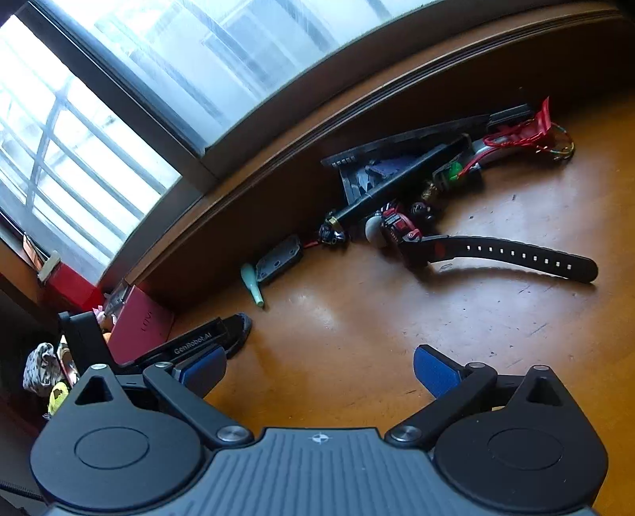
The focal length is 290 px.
1. Which of these two is further from the camera: pixel column 419, row 206, pixel column 317, row 194? Use a full sentence.
Ranking pixel column 419, row 206 and pixel column 317, row 194 by depth, the farther comes out as pixel column 317, row 194.
2. Is pixel column 156, row 82 less than 150mm away from where the picture was taken? Answer yes or no.
No.
3. Range to pixel column 228, row 54 in millimetres? Use a full sentence.
The distance between the lens and pixel column 228, row 54 is 389mm.
